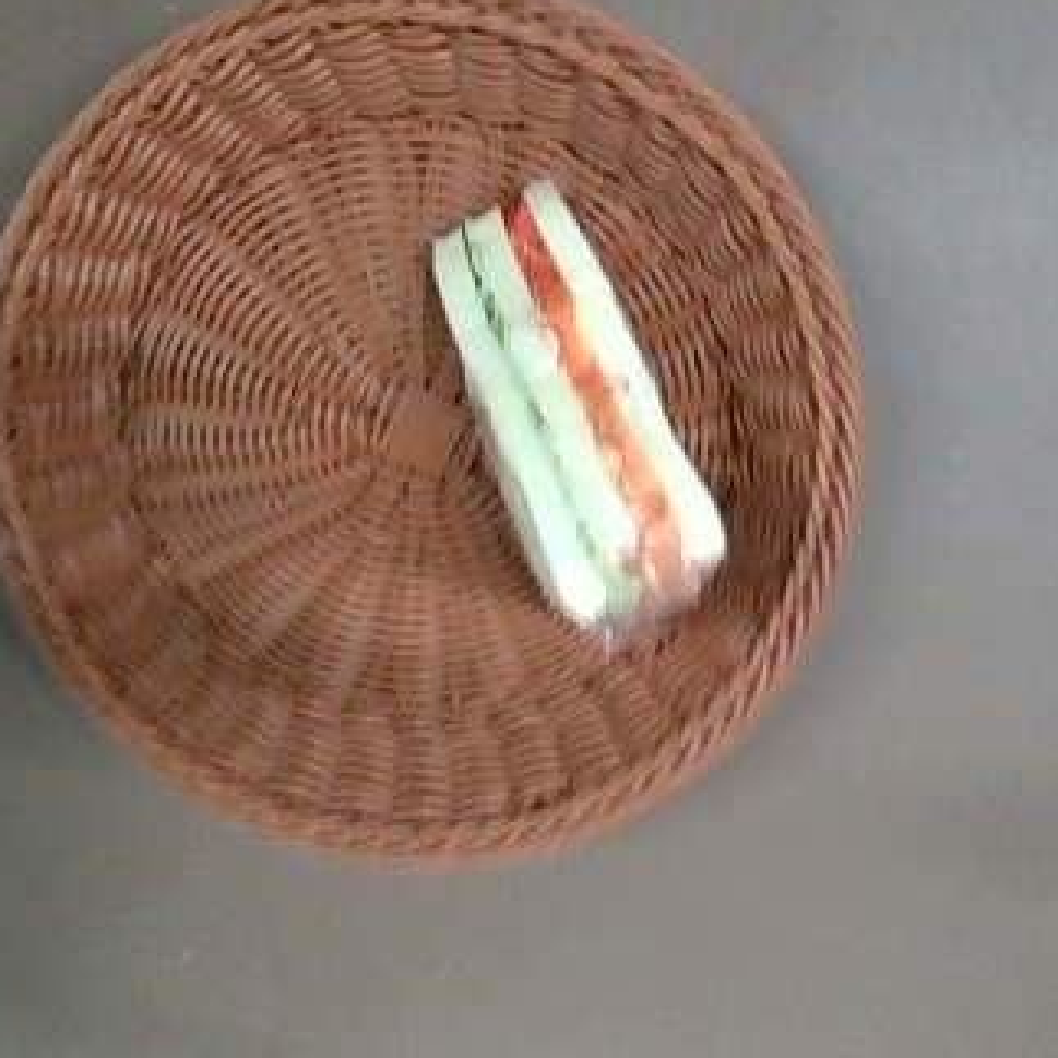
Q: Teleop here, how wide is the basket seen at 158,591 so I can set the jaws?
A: approximately 28.8 centimetres
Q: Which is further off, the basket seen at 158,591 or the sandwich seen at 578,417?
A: the basket
